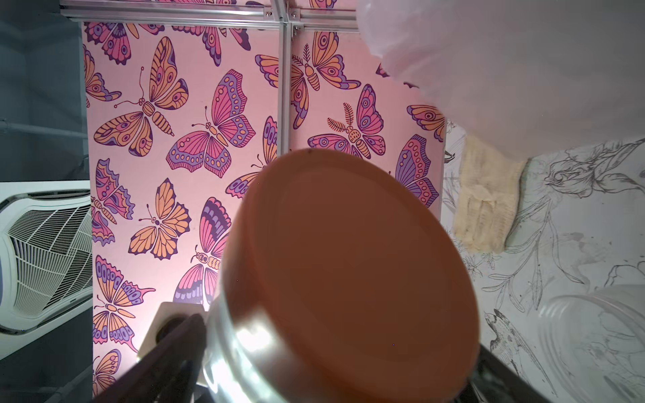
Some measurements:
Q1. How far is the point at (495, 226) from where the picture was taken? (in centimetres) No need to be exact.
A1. 35

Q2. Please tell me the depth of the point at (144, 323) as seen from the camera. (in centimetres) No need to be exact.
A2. 66

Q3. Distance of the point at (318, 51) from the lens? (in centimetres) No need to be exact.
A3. 58

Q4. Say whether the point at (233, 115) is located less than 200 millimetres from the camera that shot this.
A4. No

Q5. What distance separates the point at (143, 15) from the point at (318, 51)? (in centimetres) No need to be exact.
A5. 44

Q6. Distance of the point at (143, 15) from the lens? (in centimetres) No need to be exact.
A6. 56

